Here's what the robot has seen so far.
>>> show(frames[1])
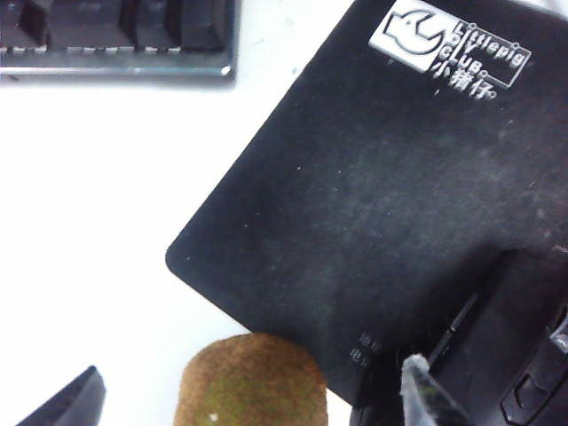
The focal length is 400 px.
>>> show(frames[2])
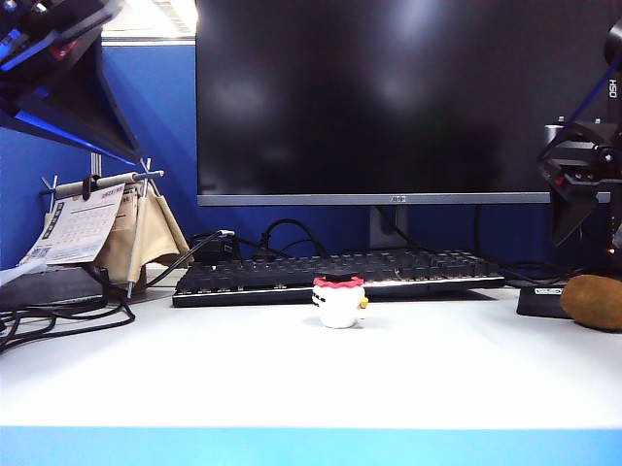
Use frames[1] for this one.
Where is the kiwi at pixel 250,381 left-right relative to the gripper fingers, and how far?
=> 0.4 centimeters left
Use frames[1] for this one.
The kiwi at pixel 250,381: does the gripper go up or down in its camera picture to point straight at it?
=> Down
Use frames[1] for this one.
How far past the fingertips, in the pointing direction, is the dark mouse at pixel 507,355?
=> Roughly 3.6 centimeters
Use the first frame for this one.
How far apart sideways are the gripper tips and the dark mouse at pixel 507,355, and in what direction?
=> 8.6 centimeters right
